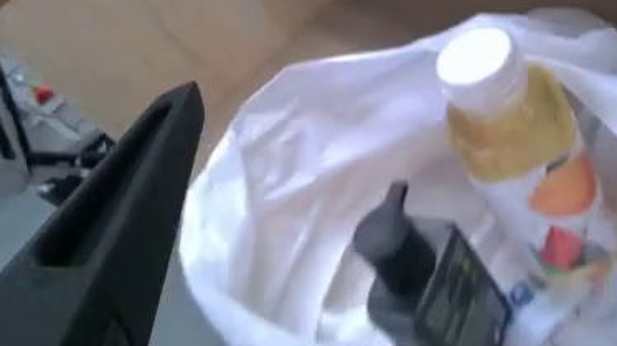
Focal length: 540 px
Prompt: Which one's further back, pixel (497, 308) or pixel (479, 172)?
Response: pixel (497, 308)

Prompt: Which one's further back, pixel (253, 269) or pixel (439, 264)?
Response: pixel (253, 269)

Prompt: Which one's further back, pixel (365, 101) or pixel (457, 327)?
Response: pixel (365, 101)

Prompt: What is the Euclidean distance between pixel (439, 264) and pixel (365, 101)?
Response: My estimate is 150 mm.

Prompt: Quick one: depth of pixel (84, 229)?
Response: It's 90 mm away.

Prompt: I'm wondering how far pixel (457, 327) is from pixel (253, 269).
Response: Approximately 169 mm.

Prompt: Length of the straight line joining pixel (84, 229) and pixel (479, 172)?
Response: ~204 mm

